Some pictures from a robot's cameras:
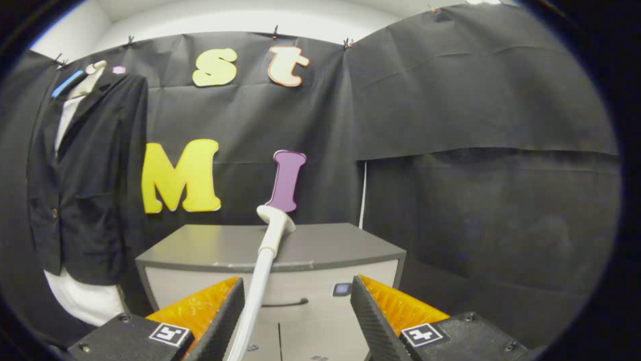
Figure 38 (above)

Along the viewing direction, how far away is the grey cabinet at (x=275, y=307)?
I'd estimate 31.4 cm.
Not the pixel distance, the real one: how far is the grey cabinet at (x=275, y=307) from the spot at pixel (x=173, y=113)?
Straight line: 84.9 cm.
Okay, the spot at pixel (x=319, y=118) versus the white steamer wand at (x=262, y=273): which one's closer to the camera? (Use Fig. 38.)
The white steamer wand at (x=262, y=273), it seems.
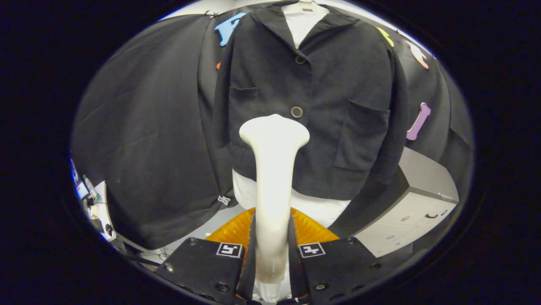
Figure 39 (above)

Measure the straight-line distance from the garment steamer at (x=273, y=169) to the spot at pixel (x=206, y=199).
They're about 135.7 cm apart.
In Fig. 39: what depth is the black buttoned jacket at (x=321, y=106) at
Around 22.3 cm.
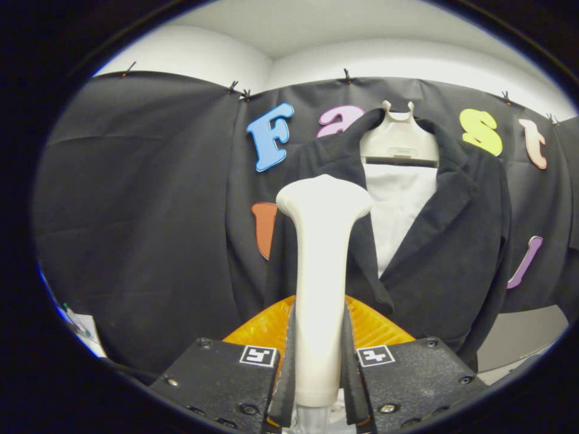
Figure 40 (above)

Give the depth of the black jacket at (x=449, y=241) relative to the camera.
I'd say 19.8 cm.
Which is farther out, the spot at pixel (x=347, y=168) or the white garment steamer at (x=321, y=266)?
The spot at pixel (x=347, y=168), by depth.
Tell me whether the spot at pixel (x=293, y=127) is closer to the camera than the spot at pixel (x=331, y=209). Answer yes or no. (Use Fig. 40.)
no
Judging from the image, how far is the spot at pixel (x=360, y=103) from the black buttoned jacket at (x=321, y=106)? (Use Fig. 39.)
Straight line: 7.6 cm.
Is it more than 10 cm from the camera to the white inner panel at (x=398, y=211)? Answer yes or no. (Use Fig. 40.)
yes
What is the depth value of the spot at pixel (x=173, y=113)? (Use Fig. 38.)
68.6 cm from the camera.
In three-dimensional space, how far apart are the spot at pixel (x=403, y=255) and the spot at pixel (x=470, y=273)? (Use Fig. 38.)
About 31.8 cm.
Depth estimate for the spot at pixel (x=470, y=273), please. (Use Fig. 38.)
45.8 cm, roughly.
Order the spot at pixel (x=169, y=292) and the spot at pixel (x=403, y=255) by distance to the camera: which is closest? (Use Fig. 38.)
The nearer one is the spot at pixel (x=169, y=292).
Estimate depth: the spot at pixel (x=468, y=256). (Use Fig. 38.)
Depth: 47.7 cm.
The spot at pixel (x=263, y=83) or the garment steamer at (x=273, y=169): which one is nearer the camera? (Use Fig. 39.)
The garment steamer at (x=273, y=169), by the look of it.
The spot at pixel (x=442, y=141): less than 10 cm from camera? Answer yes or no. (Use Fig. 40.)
no
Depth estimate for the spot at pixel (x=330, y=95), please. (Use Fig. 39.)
The camera is 20.9 cm from the spot at pixel (x=330, y=95).
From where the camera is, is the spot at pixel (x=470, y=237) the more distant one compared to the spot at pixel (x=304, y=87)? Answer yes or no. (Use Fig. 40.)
no
